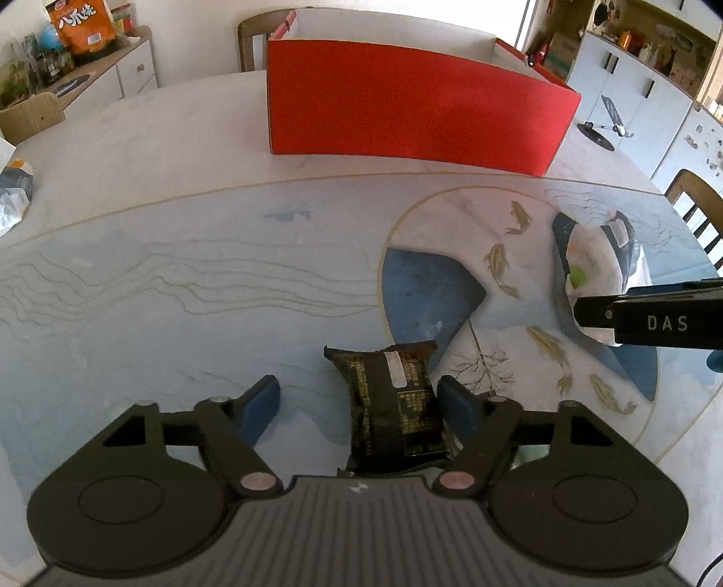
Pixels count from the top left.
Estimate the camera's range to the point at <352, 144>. I'd estimate 0.273 meters.
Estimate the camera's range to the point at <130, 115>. I'd estimate 0.327 meters.
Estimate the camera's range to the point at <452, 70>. I'd estimate 0.210 meters.
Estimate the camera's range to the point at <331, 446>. I'd estimate 0.150 meters.
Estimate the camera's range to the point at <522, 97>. I'd estimate 0.227 meters.
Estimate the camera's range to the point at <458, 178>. I'd estimate 0.282 meters.
